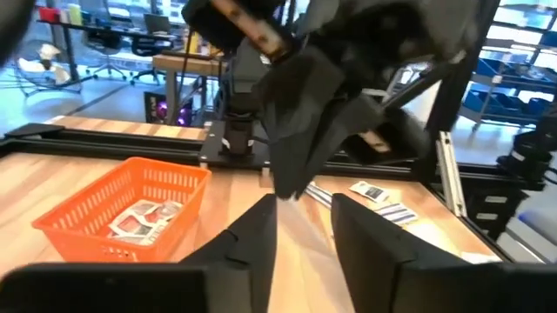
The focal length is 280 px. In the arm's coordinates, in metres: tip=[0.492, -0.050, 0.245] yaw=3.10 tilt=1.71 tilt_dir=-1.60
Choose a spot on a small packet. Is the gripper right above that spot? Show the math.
Small packet: pixel (376, 194)
Going straight down, the gripper lands: below the picture
Offset right in the picture ≈ 0.167 m
Offset up in the picture ≈ 0.371 m
Picture right, in the arm's axes = (cos(yaw), sin(yaw)) = (cos(3.10), sin(3.10)) = (-0.999, 0.042)
Picture up, in the arm's axes = (-sin(yaw), cos(yaw)) = (-0.042, -0.999)
Move = offset right · picture right + offset up · picture up = 0.167 · (-0.999, 0.042) + 0.371 · (-0.042, -0.999) = (-0.182, -0.364) m
Goal = tip + move = (0.492, -0.050) + (-0.182, -0.364) = (0.310, -0.414) m
Length of the move = √((-0.182)² + (-0.364)²) = 0.407 m
Lined up (within 0.02 m)? 0.407 ≥ 0.02, so no
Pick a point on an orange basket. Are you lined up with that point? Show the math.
Orange basket: pixel (155, 181)
Going straight down, the gripper lands: below the picture
Offset right in the picture ≈ -0.180 m
Offset up in the picture ≈ 0.273 m
Picture right, in the arm's axes = (cos(yaw), sin(yaw)) = (cos(3.10), sin(3.10)) = (-0.999, 0.042)
Picture up, in the arm's axes = (-sin(yaw), cos(yaw)) = (-0.042, -0.999)
Move = offset right · picture right + offset up · picture up = -0.180 · (-0.999, 0.042) + 0.273 · (-0.042, -0.999) = (0.168, -0.280) m
Goal = tip + move = (0.492, -0.050) + (0.168, -0.280) = (0.660, -0.330) m
Length of the move = √(0.168² + (-0.280)²) = 0.327 m
Lined up (within 0.02 m)? 0.327 ≥ 0.02, so no
